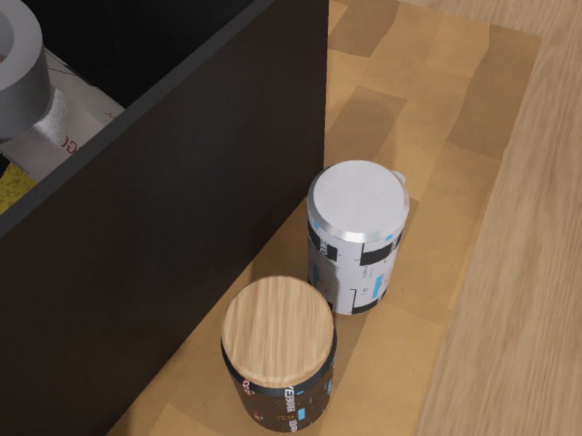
- which is nearer, the jar @ column 280, row 351 or the point at column 218, row 17
- The jar @ column 280, row 351.
- I'd like the distance from the camera to the point at column 279, row 426. Report lengths in meters.
- 0.352 meters.
- Nearer to camera: the point at column 0, row 155, or the can @ column 354, row 233?
- The can @ column 354, row 233.
- Estimate the distance between the camera and the point at column 391, row 195. Report lengths in meters.
- 0.336 meters.
- please estimate depth for the point at column 78, row 434
Report lengths in meters.
- 0.344 meters.
- Which one is closer up, the point at column 60, row 209 or the point at column 329, row 182?
- The point at column 60, row 209.
- Measure the straight-line distance from the can @ column 354, row 233 to the jar @ column 280, row 351. Report lengths in meters.
- 0.087 meters.
